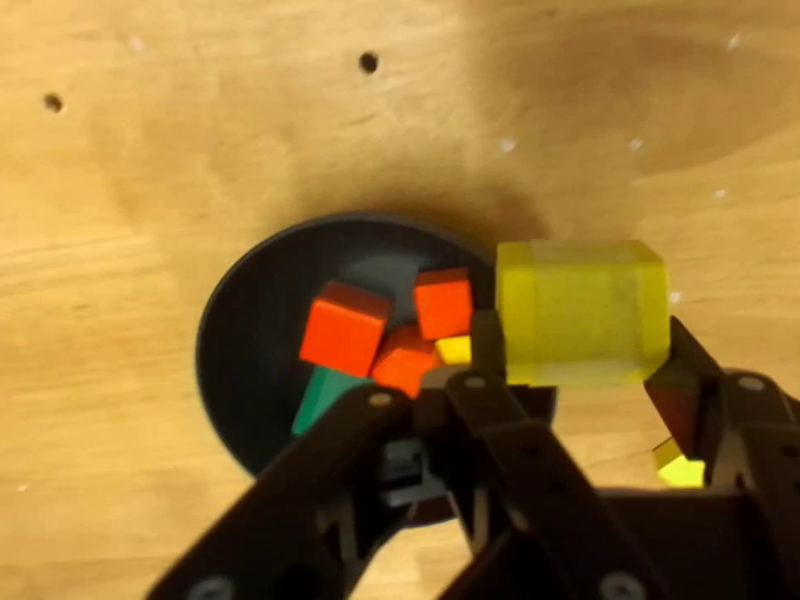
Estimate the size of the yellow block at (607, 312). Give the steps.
True span ~ 4.2 cm
Endpoints: (499, 314), (668, 311)
Span in the image = sqrt((668 - 499)**2 + (314 - 311)**2) = 169 px
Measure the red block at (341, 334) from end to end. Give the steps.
True span ~ 4.4 cm
Endpoints: (330, 367), (357, 288)
Span in the image = sqrt((357 - 330)**2 + (367 - 288)**2) = 83 px
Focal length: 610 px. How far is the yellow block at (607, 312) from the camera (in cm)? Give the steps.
Depth = focal length * true span / span in the image = 610 * 4.2 / 169 = 15.2 cm
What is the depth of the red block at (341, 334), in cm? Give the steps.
Depth = focal length * true span / span in the image = 610 * 4.4 / 83 = 32.3 cm
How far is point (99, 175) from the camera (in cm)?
31.8
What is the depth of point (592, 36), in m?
0.281
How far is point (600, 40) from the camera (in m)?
0.282
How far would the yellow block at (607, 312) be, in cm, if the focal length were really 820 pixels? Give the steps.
Depth = focal length * true span / span in the image = 820 * 4.2 / 169 = 20.4 cm
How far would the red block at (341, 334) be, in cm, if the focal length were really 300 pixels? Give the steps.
Depth = focal length * true span / span in the image = 300 * 4.4 / 83 = 15.9 cm
